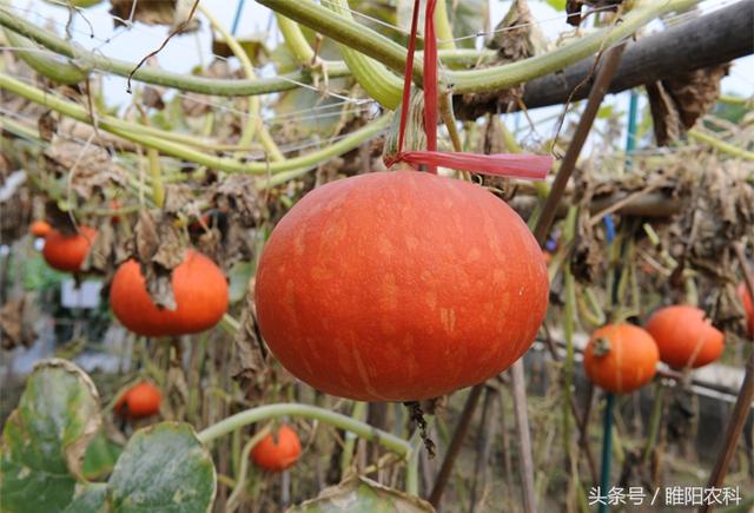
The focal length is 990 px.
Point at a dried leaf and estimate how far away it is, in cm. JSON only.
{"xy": [158, 256], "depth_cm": 117.7}
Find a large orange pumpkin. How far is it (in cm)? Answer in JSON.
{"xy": [399, 287], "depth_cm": 70.3}
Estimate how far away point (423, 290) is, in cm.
70.4
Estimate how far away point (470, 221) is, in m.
0.720
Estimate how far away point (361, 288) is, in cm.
70.6
